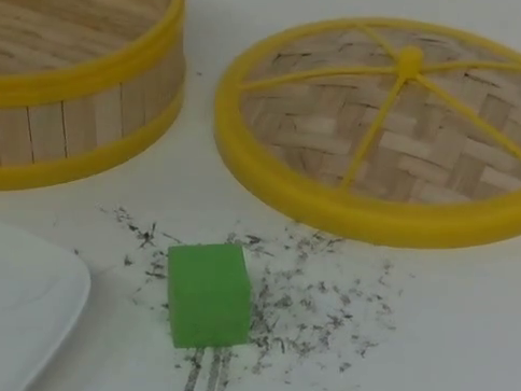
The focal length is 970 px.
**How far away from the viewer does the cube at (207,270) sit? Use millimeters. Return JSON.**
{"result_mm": 442}

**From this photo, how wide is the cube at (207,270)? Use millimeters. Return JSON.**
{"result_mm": 37}

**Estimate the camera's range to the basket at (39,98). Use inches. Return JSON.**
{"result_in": 19.9}

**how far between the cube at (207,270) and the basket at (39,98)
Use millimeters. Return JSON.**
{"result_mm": 141}

